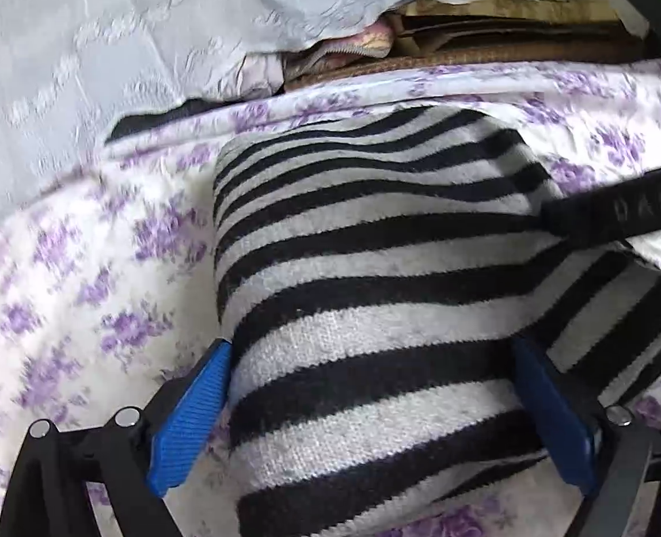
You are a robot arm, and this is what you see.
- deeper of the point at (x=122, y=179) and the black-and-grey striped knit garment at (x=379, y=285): the point at (x=122, y=179)
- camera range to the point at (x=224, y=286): 0.137m
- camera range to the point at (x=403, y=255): 0.127m
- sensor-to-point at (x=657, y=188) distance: 0.076m
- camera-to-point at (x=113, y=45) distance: 0.359m
